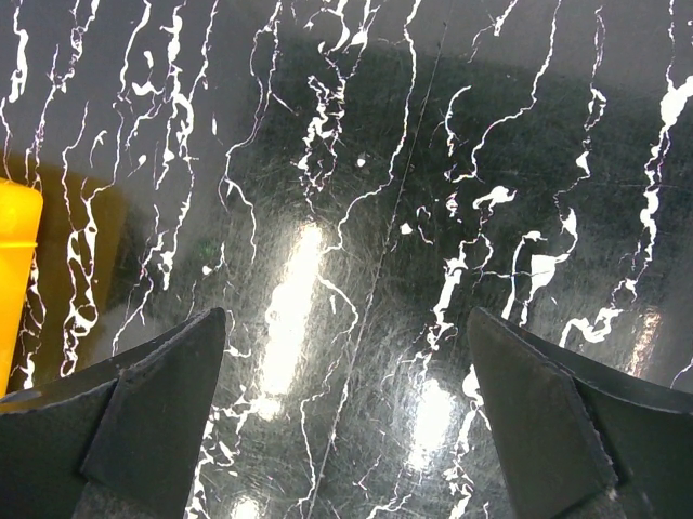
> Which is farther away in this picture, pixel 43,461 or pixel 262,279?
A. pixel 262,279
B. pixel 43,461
A. pixel 262,279
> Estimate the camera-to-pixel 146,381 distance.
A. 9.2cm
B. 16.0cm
A. 9.2cm
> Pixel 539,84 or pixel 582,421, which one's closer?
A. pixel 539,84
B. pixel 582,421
B. pixel 582,421
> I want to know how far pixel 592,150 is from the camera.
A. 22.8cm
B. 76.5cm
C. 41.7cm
A. 22.8cm
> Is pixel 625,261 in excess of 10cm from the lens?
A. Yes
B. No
A. Yes
